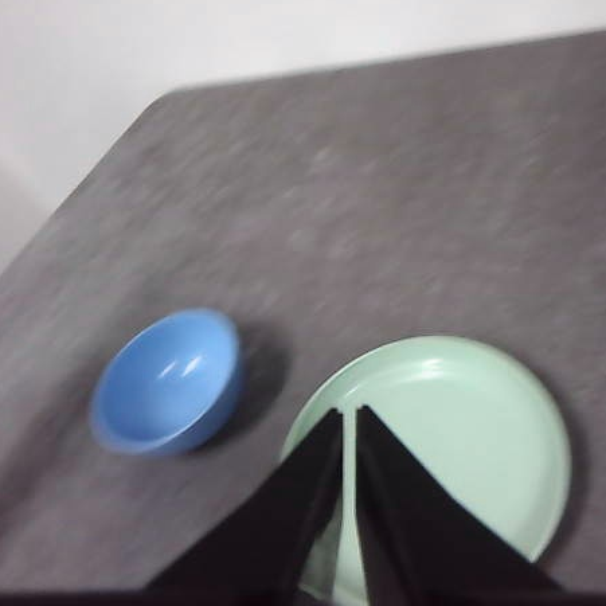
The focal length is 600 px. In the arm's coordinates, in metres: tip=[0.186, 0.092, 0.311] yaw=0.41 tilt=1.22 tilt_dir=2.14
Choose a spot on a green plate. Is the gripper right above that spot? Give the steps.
Green plate: at (470, 446)
Going straight down, the gripper lands: below the picture
Error right in the picture ≈ -0.027 m
Error up in the picture ≈ 0.160 m
Picture right, in the arm's axes = (cos(yaw), sin(yaw)) = (cos(0.41), sin(0.41)) = (0.917, 0.399)
Picture up, in the arm's axes = (-sin(yaw), cos(yaw)) = (-0.399, 0.917)
Move = error right × picture right + error up × picture up = -0.027 × (0.917, 0.399) + 0.160 × (-0.399, 0.917) = (-0.089, 0.136) m
New position = tip + move = (0.186, 0.092) + (-0.089, 0.136) = (0.097, 0.228) m
Length of the move = √((-0.089)² + 0.136²) = 0.163 m
Lined up (within 0.02 m)? 0.163 ≥ 0.02, so no
